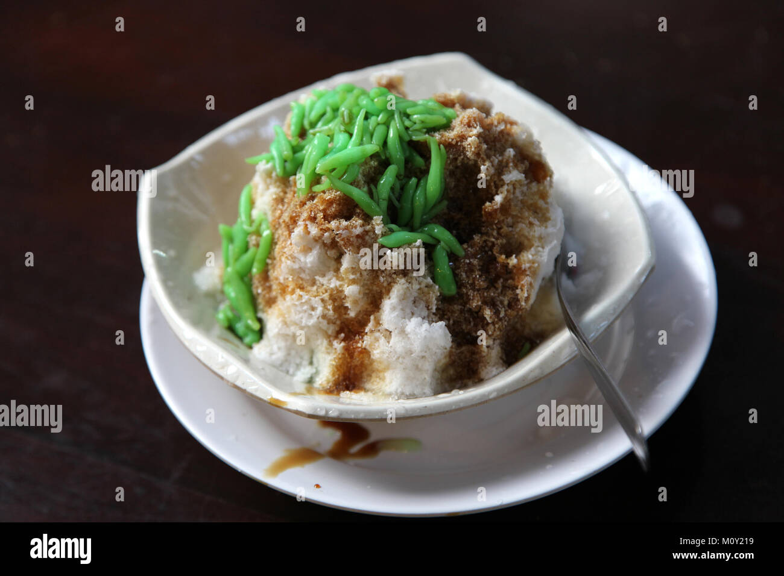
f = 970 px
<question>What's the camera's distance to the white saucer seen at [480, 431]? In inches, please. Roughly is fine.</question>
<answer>12 in.</answer>
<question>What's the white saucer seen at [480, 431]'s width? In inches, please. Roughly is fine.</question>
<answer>6 in.</answer>
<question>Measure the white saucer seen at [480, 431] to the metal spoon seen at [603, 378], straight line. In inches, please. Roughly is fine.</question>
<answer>2 in.</answer>
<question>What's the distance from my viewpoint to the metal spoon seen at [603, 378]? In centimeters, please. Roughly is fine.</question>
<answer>29 cm.</answer>
